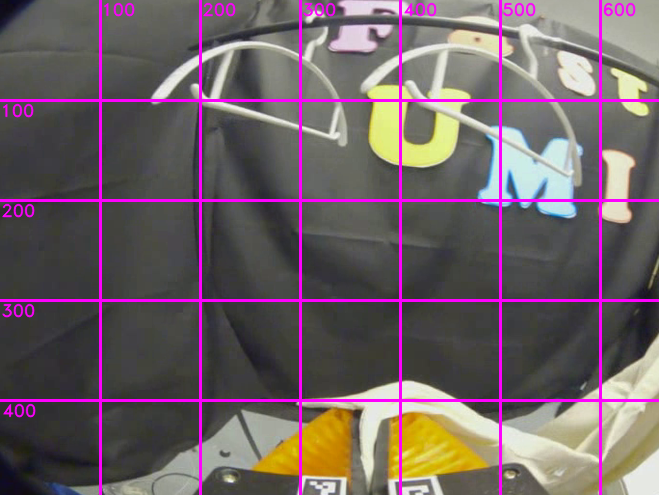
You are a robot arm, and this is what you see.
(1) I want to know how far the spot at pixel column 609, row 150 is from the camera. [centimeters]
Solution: Somewhere near 70.8 cm.
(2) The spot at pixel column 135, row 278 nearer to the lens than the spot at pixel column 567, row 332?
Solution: Yep.
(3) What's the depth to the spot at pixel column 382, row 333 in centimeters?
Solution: I'd estimate 107.0 cm.
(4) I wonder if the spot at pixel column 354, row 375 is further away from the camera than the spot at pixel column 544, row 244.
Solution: Yep.
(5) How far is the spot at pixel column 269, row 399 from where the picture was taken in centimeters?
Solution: Somewhere near 132.2 cm.
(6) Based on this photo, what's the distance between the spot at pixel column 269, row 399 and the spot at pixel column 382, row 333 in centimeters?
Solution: It's about 74.4 cm.
